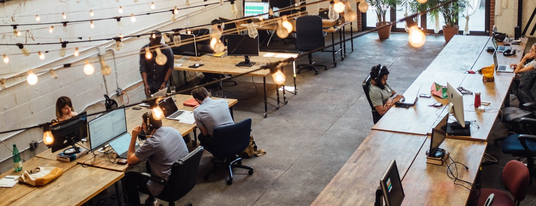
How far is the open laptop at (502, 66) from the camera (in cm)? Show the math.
Edge pixels: (493, 53), (512, 71)
True span: about 37.4 cm
Span in the image = sqrt((512 - 493)^2 + (71 - 53)^2) = 26 px
Focal length: about 500 px
Depth = focal length * true span / span in the image = 500 * 37.4 / 26 = 719.2 cm
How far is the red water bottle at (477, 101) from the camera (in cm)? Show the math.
Edge pixels: (477, 91), (477, 109)
True span: about 19.4 cm
Span in the image = 109 - 91 = 18 px
Depth = focal length * true span / span in the image = 500 * 19.4 / 18 = 538.9 cm
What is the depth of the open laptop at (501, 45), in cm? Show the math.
Edge pixels: (492, 41), (511, 47)
True span: about 33.2 cm
Span in the image = sqrt((511 - 492)^2 + (47 - 41)^2) = 20 px
Depth = focal length * true span / span in the image = 500 * 33.2 / 20 = 830.0 cm
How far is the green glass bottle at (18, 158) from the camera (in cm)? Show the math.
Edge pixels: (15, 144), (19, 171)
True span: about 26.8 cm
Span in the image = sqrt((19 - 15)^2 + (171 - 144)^2) = 27 px
Depth = focal length * true span / span in the image = 500 * 26.8 / 27 = 496.3 cm
